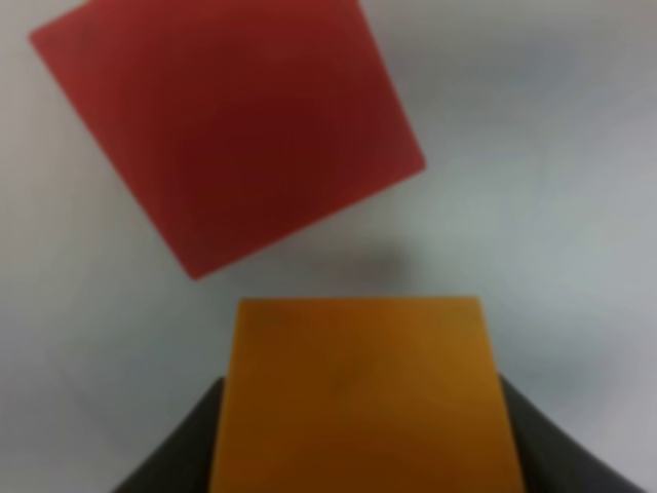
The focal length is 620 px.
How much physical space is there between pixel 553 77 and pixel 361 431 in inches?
3.27

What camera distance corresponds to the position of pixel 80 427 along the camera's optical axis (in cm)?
9.8

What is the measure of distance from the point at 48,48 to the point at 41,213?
0.05 m

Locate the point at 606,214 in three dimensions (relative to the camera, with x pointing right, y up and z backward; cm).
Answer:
(6.5, 0.8, -14.4)

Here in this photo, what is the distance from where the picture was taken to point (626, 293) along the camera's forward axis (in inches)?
6.09

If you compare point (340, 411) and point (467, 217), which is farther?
point (467, 217)

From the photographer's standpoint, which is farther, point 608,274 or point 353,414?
point 608,274

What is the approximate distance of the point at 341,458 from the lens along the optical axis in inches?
3.60

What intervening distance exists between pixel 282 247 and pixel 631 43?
0.08 meters

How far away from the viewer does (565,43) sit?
12.6 centimetres

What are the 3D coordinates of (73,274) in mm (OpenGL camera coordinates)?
(-54, -5, -132)

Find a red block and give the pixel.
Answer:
(231,127)

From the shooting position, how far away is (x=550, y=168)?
0.14m

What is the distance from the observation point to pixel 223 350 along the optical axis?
0.15m

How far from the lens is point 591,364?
0.536ft

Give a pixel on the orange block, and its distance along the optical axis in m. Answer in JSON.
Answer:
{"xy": [359, 394], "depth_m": 0.095}

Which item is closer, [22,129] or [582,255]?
[22,129]

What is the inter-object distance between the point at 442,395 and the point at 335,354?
0.058 feet

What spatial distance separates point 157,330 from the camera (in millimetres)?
140
